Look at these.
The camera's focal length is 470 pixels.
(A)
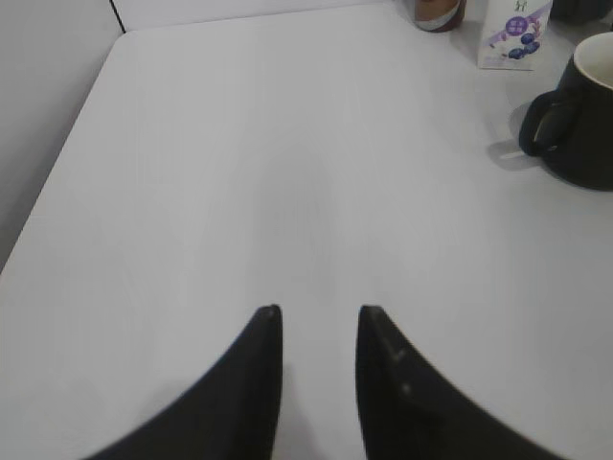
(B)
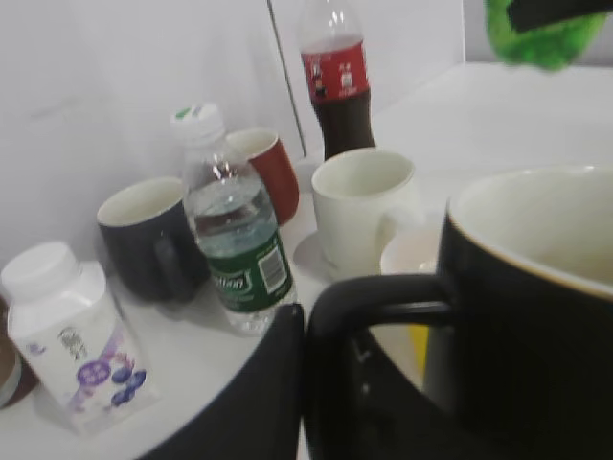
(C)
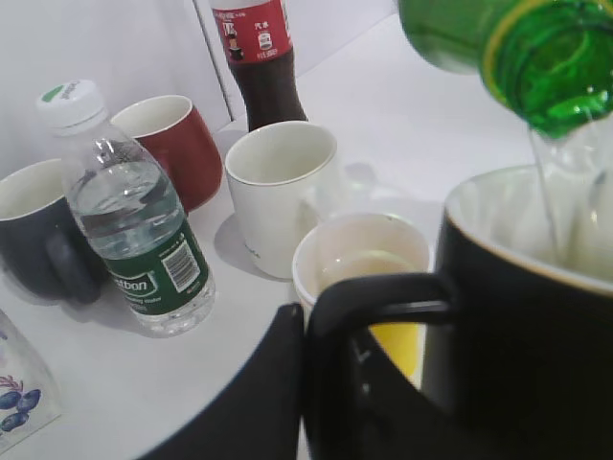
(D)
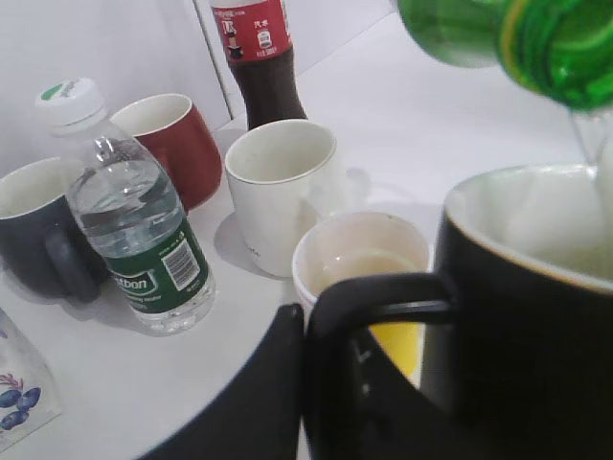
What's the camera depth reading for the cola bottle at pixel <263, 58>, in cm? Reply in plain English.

41.1 centimeters or so.

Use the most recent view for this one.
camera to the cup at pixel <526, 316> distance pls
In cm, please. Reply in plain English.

Around 7.7 centimeters.

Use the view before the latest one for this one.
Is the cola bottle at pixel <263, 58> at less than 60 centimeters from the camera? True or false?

true

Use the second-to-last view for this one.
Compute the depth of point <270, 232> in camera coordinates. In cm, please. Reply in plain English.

About 33.2 centimeters from the camera.

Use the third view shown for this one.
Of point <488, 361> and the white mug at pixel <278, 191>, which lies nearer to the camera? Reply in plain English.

Point <488, 361> is in front.

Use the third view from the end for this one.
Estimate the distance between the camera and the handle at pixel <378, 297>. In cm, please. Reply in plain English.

Roughly 8.9 centimeters.

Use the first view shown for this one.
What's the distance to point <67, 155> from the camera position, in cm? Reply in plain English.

45.6 centimeters or so.

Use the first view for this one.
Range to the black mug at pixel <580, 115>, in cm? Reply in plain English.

The black mug at pixel <580, 115> sits about 32.5 centimeters away.

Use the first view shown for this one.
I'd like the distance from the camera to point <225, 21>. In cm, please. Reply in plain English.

60.9 centimeters or so.

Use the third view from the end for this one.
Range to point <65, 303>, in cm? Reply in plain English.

Estimated at 27.8 centimeters.

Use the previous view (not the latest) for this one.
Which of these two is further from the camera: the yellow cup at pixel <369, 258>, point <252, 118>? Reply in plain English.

Point <252, 118> is deeper.

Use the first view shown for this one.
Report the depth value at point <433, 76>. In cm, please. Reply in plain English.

It's 48.5 centimeters away.

